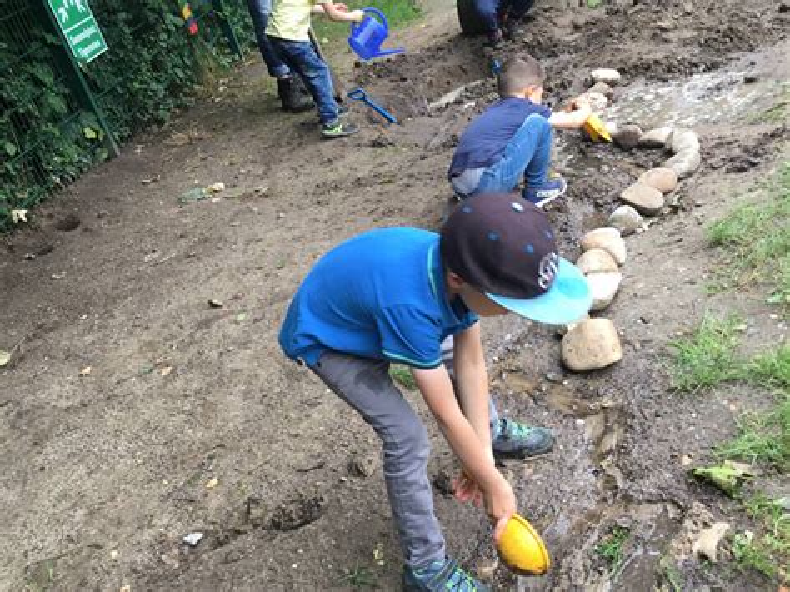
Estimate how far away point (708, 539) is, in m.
2.004
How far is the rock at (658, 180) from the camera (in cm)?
388.9
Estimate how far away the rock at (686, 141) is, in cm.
421.5
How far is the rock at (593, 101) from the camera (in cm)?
519.1
